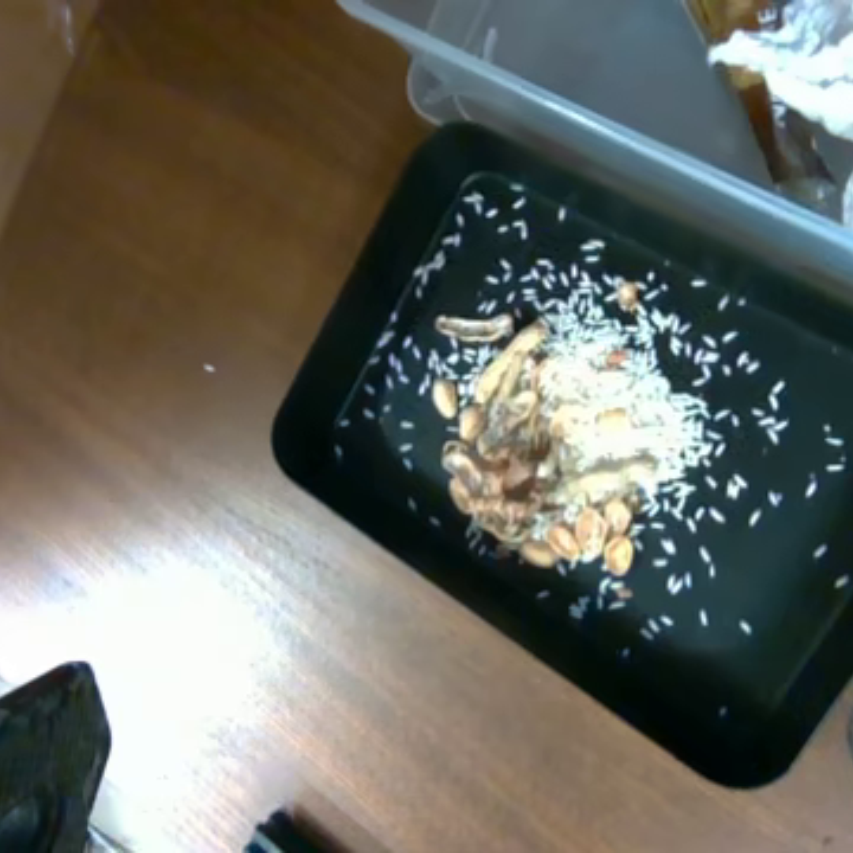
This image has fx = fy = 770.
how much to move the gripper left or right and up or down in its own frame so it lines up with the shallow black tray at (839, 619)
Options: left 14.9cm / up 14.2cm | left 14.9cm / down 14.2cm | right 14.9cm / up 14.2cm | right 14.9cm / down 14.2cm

right 14.9cm / down 14.2cm

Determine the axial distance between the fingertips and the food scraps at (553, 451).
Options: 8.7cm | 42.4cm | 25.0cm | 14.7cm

25.0cm

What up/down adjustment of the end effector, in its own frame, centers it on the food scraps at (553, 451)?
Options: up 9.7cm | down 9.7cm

down 9.7cm

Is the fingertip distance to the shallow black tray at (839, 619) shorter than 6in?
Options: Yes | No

No

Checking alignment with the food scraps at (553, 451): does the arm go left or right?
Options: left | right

right

